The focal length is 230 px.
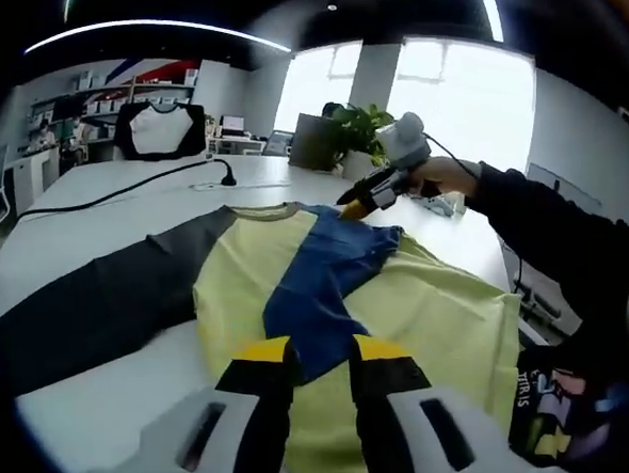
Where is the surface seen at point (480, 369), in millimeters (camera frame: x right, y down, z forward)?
(132, 108, 118)

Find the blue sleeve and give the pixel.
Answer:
(315,288)

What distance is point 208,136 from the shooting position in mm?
2478

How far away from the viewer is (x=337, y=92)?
2.87 meters

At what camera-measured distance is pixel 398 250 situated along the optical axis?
314 mm

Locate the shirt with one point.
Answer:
(429, 315)

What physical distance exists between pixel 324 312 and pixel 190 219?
23.9 centimetres

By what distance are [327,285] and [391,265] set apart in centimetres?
11.1

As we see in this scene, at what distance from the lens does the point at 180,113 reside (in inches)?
32.11

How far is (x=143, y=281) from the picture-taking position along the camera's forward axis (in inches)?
6.03

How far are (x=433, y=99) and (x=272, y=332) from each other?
9.118ft

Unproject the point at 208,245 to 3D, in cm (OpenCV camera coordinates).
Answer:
(-12.0, 0.9, 23.2)

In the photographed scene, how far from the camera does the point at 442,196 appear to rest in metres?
0.85

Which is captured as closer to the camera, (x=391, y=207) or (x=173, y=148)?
(x=391, y=207)

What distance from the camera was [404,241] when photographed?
1.117 ft

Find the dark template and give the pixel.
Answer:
(92, 299)

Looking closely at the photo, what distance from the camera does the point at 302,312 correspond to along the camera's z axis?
0.16 m

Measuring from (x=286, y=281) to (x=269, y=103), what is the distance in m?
4.78

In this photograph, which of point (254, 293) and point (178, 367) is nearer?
point (178, 367)

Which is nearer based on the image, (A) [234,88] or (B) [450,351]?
(B) [450,351]
